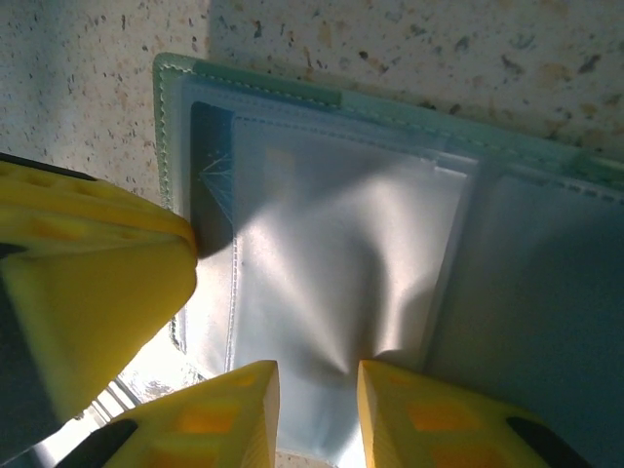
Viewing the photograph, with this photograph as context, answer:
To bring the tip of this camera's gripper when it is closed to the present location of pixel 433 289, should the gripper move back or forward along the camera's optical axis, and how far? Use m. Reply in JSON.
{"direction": "back", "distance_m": 0.018}

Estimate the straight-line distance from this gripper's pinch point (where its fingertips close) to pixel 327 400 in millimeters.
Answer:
13

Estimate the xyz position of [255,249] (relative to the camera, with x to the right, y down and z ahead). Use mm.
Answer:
(-15, 3, 98)

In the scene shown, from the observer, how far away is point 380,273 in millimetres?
80

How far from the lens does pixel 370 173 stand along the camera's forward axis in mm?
75

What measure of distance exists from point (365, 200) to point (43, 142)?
0.184 metres

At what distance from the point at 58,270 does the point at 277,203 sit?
1.78 inches

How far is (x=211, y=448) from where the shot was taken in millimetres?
57

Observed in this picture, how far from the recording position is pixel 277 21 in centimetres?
8.6

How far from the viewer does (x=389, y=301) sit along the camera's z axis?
0.081 metres

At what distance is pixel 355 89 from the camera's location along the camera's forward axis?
0.079 metres

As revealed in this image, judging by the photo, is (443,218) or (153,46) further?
(153,46)

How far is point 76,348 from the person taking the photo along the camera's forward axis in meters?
0.070

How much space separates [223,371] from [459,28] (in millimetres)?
113

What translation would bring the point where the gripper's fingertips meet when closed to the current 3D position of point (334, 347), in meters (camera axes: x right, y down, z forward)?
(0.004, -0.008, 0.001)

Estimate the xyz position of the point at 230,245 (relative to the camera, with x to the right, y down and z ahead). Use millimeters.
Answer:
(-22, 2, 103)

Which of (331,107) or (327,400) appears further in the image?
(327,400)

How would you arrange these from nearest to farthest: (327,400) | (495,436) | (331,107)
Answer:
(495,436) → (331,107) → (327,400)

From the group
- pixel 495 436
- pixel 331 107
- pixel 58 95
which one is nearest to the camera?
pixel 495 436

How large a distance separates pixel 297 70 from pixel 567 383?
82 mm

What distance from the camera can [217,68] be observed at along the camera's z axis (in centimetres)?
9.8

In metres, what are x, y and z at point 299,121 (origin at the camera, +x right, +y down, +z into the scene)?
(-0.003, -0.024, 0.080)

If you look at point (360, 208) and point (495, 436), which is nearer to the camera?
point (495, 436)

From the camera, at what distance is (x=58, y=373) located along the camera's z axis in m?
0.069

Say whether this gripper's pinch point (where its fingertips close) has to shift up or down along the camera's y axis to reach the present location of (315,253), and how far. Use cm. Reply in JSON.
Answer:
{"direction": "up", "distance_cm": 3.1}

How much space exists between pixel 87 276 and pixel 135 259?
0.011 m

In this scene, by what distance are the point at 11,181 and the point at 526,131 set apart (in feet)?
0.368
